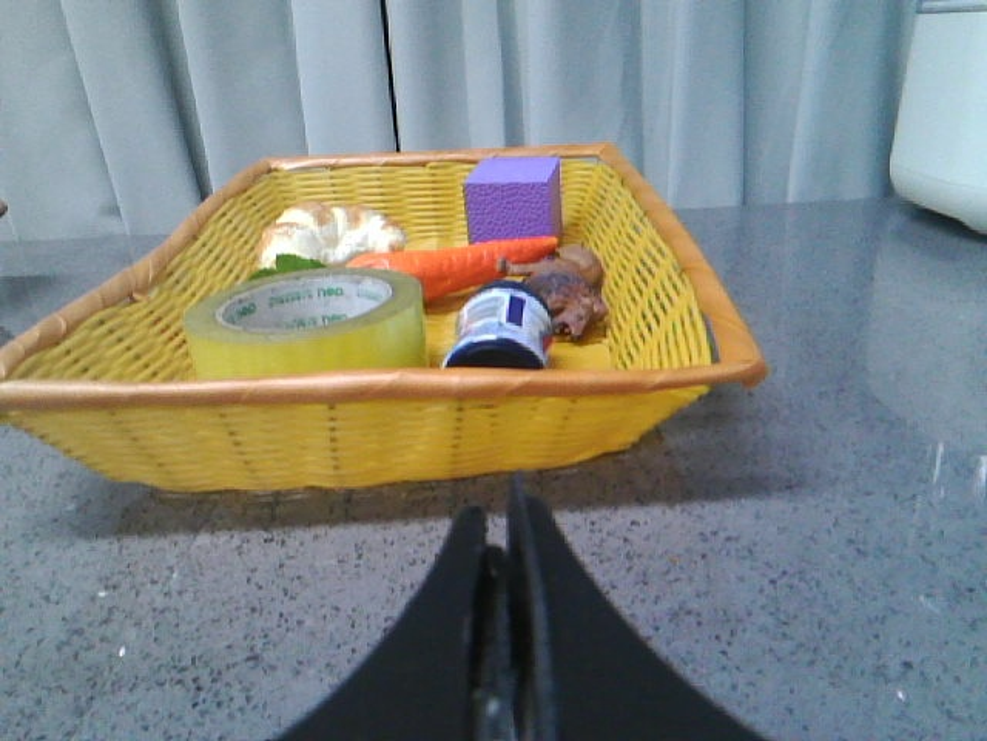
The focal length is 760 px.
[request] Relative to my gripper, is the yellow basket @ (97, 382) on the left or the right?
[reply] left
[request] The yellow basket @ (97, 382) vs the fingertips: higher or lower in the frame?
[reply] higher
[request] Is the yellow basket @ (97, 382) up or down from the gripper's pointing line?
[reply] down
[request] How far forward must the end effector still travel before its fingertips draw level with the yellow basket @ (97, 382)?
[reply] 14.0 cm
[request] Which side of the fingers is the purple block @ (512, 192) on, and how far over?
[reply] 1.0 cm to the right
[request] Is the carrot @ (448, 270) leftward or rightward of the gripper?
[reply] left
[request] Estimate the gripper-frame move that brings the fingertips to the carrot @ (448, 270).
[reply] 3.1 cm to the left; 4.7 cm down; 36.2 cm forward
